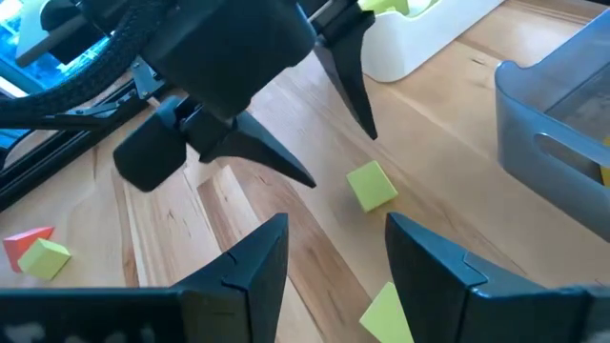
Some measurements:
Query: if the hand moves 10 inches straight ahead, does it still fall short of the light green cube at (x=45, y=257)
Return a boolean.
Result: False
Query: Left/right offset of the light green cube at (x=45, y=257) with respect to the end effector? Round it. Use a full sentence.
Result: To line the gripper up with the light green cube at (x=45, y=257), it needs to move 12 inches left.
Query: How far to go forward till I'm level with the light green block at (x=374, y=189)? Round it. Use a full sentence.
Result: In the gripper's forward direction, the gap from the tips to the light green block at (x=374, y=189) measures 6 inches.
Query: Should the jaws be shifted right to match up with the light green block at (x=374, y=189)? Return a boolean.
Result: True
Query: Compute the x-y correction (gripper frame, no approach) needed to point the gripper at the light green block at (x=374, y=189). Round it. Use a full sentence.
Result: Aligning the claw with the light green block at (x=374, y=189) in the tool frame takes 2 inches right and 2 inches down.
